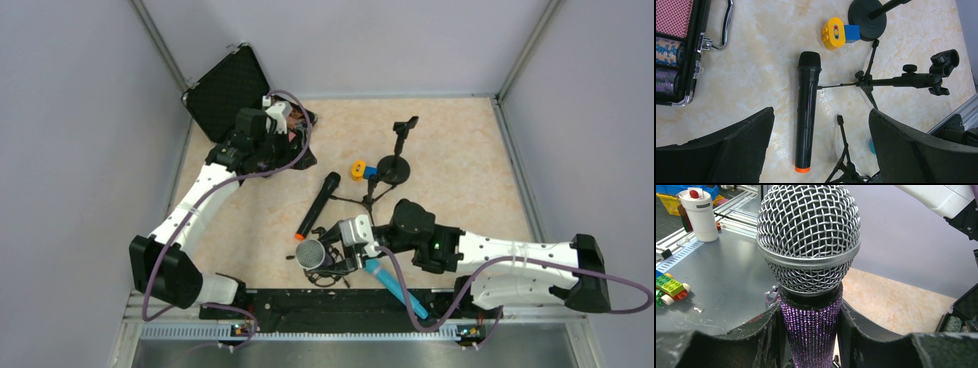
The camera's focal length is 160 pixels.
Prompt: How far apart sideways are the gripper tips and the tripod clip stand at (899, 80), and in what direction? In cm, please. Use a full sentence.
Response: In the left-right direction, the tripod clip stand at (899, 80) is displaced from the claw by 13.9cm right.

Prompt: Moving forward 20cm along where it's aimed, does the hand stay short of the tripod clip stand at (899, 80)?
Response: Nope.

